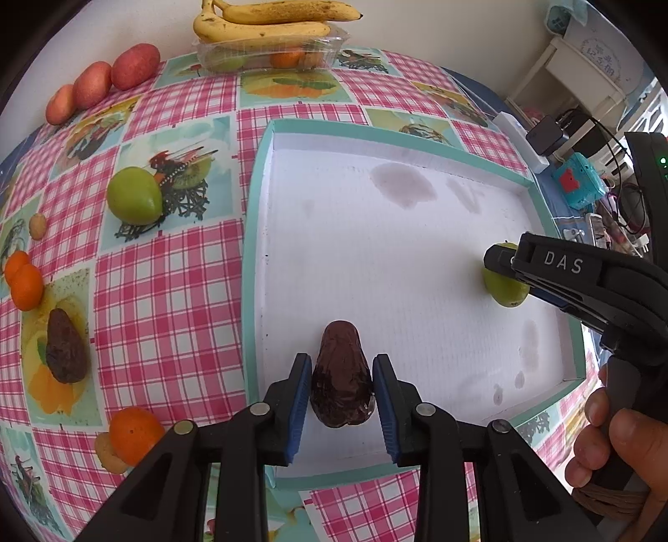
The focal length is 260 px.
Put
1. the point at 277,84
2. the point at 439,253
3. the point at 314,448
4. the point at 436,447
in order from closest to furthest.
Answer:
the point at 436,447
the point at 314,448
the point at 439,253
the point at 277,84

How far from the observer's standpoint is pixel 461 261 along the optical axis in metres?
0.18

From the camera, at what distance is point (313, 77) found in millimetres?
222

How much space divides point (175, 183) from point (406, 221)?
0.18m

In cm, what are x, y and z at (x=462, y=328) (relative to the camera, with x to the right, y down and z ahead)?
(8.9, 2.5, 16.8)

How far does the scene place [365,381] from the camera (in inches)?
4.66

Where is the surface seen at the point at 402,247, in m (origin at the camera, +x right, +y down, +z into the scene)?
(0.045, -0.033, 0.175)

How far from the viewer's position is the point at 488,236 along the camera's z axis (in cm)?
20.3

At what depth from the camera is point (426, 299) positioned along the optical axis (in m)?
0.17

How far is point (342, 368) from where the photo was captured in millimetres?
119

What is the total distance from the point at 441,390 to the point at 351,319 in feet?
0.26

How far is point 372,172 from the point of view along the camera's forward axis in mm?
192

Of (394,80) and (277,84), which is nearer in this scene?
(277,84)

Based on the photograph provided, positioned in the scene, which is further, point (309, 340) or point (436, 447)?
point (309, 340)

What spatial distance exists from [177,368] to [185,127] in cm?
20.6

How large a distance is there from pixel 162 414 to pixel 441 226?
23.9cm

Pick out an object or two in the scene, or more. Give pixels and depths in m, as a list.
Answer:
- dark avocado (341, 377): 0.116 m

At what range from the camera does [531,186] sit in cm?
22.1
